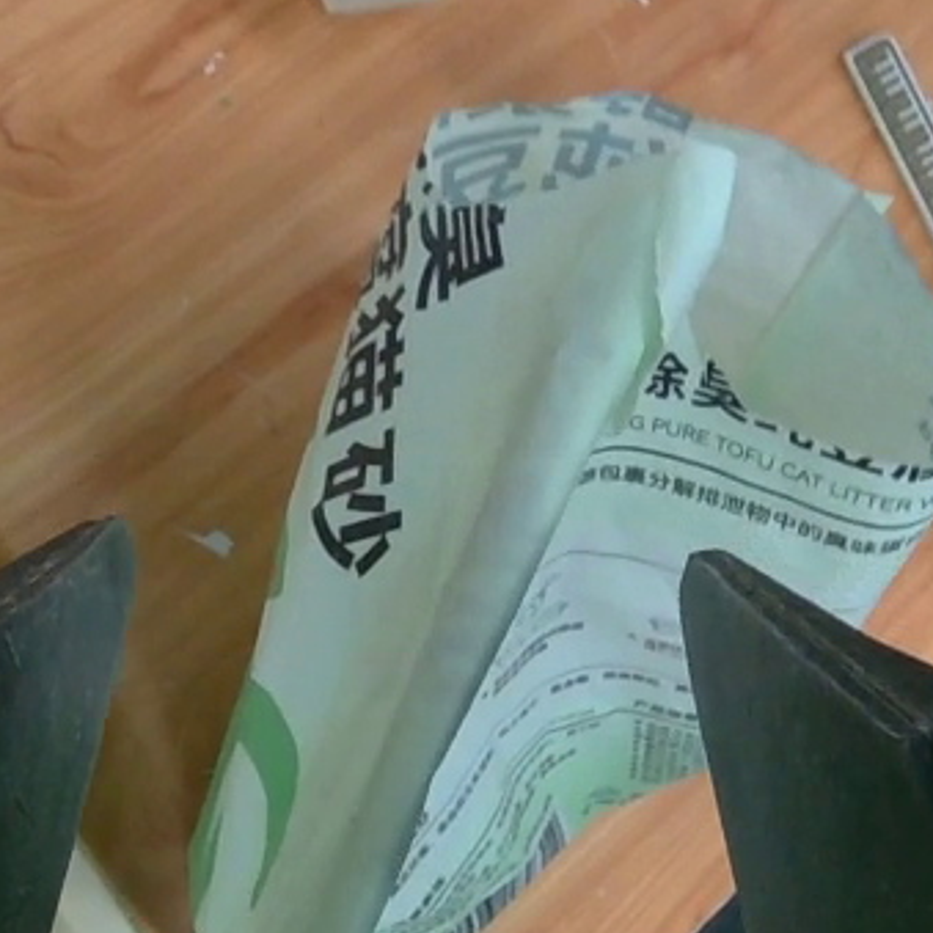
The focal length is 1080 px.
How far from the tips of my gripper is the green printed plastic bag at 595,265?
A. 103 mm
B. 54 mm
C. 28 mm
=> B
